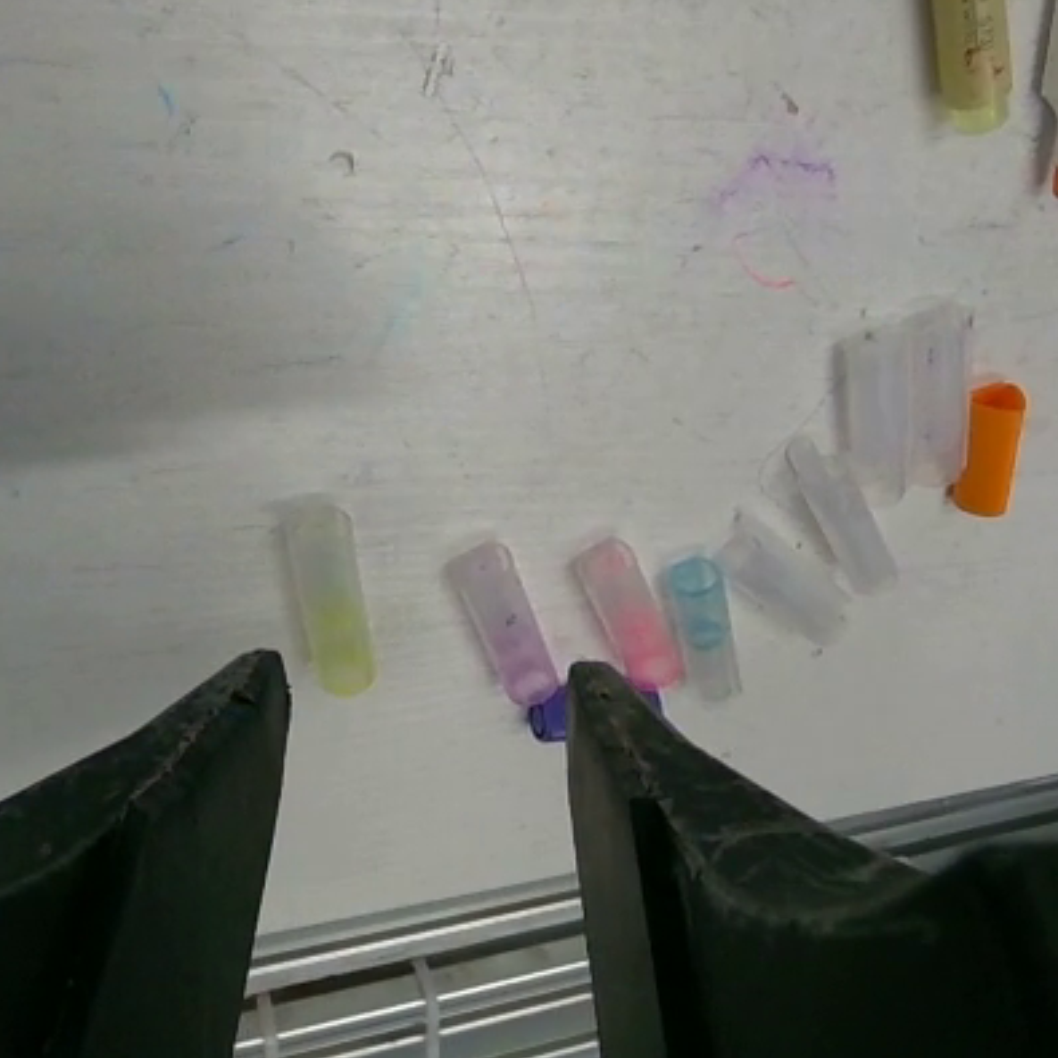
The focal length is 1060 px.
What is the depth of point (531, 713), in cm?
25.0
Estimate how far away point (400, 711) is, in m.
0.239
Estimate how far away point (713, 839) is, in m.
0.083
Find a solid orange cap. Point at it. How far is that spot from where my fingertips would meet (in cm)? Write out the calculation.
Where the fingertips would meet: pixel (421, 683), depth ≈ 14.9 cm
Solid orange cap: pixel (995, 405), depth ≈ 23.4 cm
Forward = object depth − fingertip depth = 23.4 − 14.9 = 8.5 cm
Right of the fingertips ≈ 12.5 cm
Down from the fingertips ≈ -5.2 cm
Straight-line distance = √(forward² + right² + down²) = √(8.5² + 12.5² + (-5.2)²) = 16.0 cm
